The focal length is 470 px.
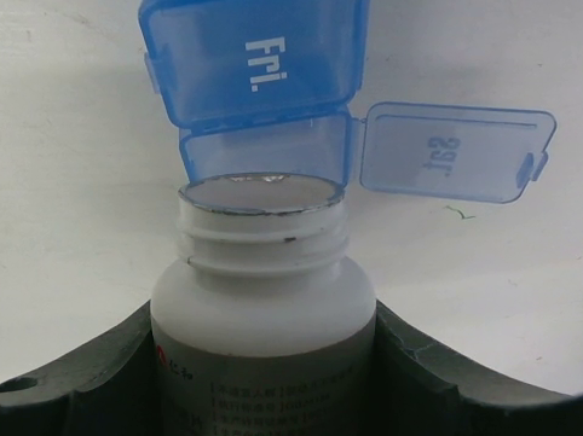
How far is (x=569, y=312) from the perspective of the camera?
0.28 meters

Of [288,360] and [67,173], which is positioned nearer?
[288,360]

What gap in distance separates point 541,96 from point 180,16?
11.0 centimetres

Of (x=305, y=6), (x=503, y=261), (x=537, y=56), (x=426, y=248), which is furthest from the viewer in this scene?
(x=503, y=261)

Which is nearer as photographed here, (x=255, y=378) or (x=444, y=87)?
(x=255, y=378)

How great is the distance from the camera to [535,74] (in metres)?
0.13

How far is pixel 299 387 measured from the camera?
8.6 cm

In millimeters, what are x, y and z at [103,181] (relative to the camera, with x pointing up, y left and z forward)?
(10, 54, 134)

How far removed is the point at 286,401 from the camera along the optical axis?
8.6 centimetres

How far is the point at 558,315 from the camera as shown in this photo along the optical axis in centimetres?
28.8

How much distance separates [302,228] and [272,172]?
0.098ft

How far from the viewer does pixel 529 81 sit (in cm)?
13.5

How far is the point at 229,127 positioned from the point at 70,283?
108 millimetres

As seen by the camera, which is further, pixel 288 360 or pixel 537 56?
pixel 537 56

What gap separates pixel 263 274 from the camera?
84 millimetres

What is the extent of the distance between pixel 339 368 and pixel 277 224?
31mm

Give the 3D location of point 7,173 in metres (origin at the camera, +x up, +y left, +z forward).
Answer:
(0.012, 0.077, 0.125)

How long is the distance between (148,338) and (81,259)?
75 mm

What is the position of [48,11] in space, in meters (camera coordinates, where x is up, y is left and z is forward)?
(0.042, 0.049, 0.095)

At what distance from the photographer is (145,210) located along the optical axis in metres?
0.15

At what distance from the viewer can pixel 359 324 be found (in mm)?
94

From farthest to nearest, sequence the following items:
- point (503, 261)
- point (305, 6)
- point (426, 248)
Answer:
point (503, 261)
point (426, 248)
point (305, 6)

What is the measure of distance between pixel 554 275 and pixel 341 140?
186 millimetres
